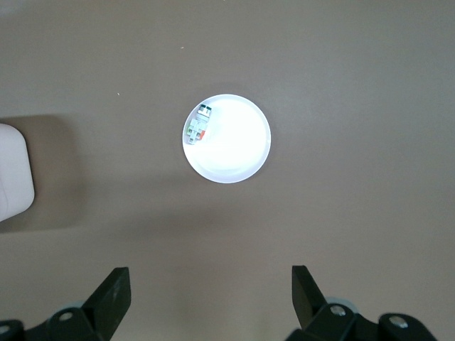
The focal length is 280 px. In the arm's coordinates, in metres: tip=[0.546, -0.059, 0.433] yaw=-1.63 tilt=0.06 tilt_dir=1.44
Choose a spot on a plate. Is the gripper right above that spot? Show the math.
Plate: at (232, 149)
Going straight down, the gripper lands at: (233, 176)
Gap right in the image: about -0.001 m
Gap up in the image: about 0.058 m
Image right, in the arm's axes = (cos(yaw), sin(yaw)) = (cos(-1.63), sin(-1.63)) = (-0.059, -0.998)
Image up, in the arm's axes = (-sin(yaw), cos(yaw)) = (0.998, -0.059)
Move = gap right * image right + gap up * image up = -0.001 * (-0.059, -0.998) + 0.058 * (0.998, -0.059) = (0.058, -0.002) m
Target = tip + move = (0.546, -0.059) + (0.058, -0.002) = (0.604, -0.061) m
Length of the move = sqrt(0.058^2 + (-0.002)^2) = 0.058 m
Lined up (within 0.02 m)? 0.058 >= 0.02, so no
